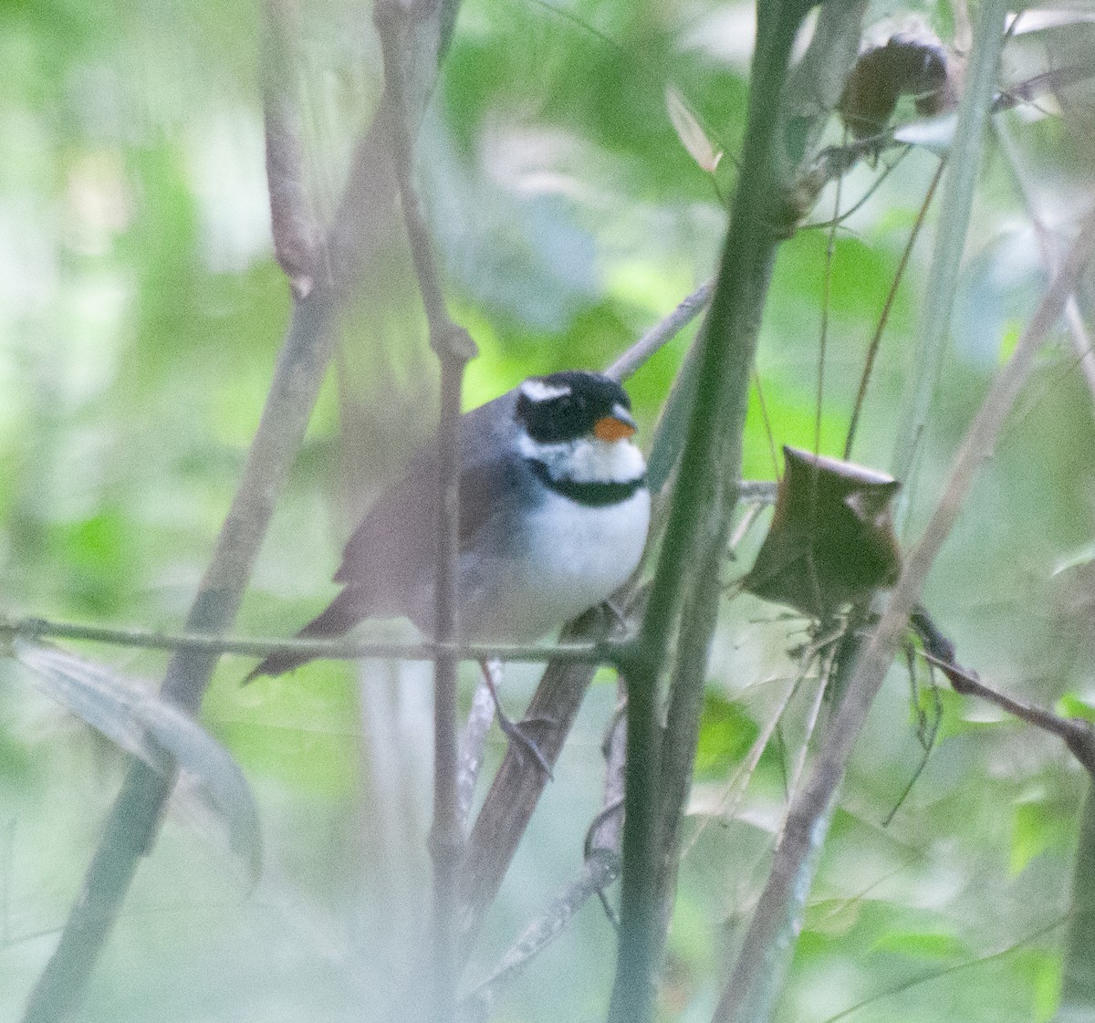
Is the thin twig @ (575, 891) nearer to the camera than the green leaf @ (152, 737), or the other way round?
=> The green leaf.
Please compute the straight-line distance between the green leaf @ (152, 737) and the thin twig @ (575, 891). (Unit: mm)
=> 201 millimeters.
